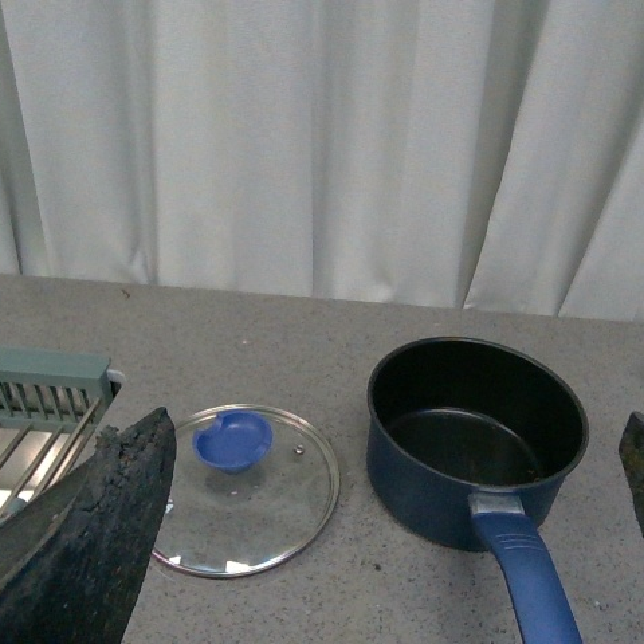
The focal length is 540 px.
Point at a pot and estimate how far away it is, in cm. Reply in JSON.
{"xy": [480, 432], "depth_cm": 50.0}
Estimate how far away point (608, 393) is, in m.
0.578
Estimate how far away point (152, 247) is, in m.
0.694
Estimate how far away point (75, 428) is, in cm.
54.0
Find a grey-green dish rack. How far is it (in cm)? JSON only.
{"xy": [10, 416], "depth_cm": 58.4}
